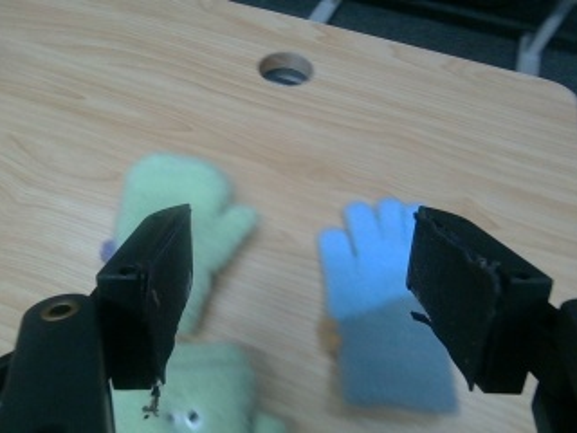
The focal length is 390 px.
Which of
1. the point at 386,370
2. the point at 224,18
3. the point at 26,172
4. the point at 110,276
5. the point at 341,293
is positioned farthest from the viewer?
the point at 224,18

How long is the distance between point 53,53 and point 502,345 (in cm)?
40.5

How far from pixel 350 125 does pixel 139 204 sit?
0.579 feet

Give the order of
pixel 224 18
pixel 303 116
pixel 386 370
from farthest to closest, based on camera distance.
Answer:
pixel 224 18, pixel 303 116, pixel 386 370

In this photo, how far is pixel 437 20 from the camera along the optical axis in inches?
61.32

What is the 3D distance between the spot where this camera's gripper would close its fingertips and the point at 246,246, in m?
0.14

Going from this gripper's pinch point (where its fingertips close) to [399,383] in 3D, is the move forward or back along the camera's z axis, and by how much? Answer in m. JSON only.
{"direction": "forward", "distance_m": 0.078}

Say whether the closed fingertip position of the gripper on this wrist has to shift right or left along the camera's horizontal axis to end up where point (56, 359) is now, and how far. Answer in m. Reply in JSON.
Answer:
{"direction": "left", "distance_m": 0.033}

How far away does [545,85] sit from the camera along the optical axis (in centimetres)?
36.6

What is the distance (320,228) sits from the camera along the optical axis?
260mm

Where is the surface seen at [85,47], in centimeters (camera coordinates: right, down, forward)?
(-18.7, -15.5, 34.7)

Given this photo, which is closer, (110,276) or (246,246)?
(110,276)

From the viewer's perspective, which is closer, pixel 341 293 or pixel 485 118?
pixel 341 293

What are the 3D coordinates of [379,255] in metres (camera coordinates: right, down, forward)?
(0.055, 0.023, 0.242)

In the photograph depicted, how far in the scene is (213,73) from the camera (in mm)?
341

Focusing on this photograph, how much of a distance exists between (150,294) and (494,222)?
265mm

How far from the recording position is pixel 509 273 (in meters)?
0.07

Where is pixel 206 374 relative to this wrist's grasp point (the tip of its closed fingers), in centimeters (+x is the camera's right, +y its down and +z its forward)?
(-3.9, 6.6, 6.5)

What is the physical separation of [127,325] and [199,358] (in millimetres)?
128

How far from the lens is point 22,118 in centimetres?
29.2

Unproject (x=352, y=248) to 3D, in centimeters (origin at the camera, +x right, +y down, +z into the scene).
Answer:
(3.9, 2.0, 24.6)

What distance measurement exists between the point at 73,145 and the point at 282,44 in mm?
211

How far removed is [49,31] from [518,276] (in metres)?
0.43

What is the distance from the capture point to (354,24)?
1503mm

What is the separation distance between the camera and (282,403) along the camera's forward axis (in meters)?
0.20

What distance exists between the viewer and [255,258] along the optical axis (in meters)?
0.24

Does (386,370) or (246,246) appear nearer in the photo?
(386,370)
